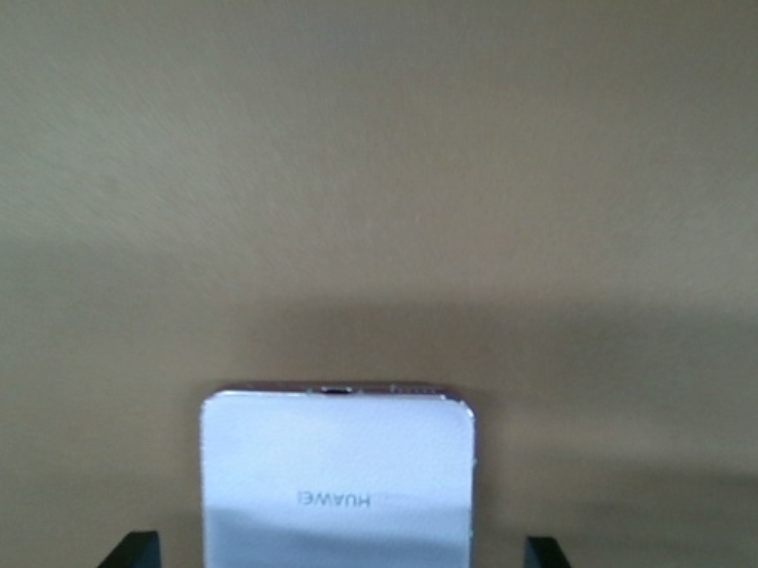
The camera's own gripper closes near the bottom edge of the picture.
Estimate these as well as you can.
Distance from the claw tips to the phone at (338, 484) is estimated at 18 mm.
